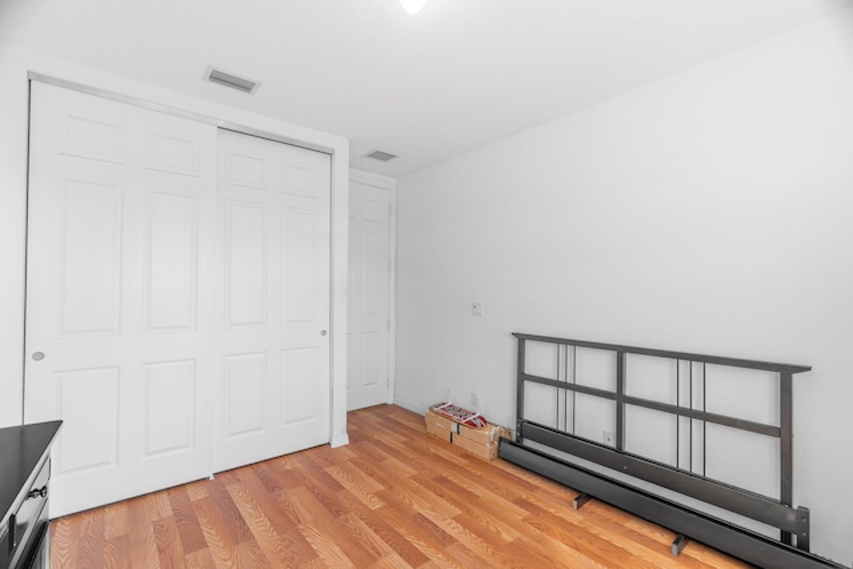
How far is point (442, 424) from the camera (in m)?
3.555
